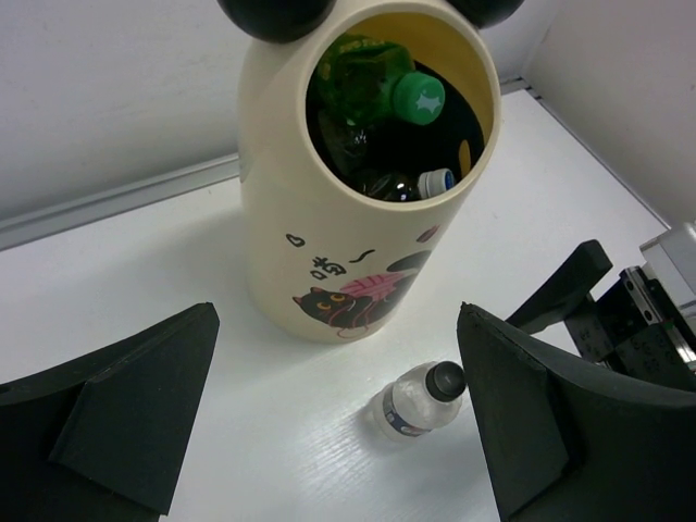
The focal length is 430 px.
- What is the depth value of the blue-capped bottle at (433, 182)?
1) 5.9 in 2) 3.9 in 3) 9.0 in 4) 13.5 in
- 4)
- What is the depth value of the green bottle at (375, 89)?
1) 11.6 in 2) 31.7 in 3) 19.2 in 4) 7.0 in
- 1)
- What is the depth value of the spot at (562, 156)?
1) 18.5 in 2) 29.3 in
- 2)
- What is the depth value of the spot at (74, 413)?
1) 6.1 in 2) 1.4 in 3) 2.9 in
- 3)
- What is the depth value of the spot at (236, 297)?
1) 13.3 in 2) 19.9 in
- 2)
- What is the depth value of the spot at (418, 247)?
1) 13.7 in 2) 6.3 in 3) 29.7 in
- 1)
